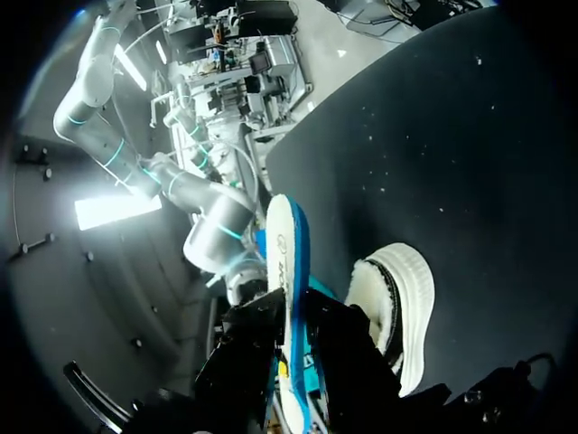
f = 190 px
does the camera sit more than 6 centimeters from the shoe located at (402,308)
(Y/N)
Y
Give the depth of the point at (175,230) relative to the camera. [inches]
approximately 163.9 inches
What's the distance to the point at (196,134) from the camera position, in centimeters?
approximately 113.9 centimeters
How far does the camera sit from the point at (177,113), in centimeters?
approximately 96.7 centimeters
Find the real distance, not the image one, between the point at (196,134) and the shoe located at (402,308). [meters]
approximately 1.466 meters
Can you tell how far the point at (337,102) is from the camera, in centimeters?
approximately 18.3 centimeters
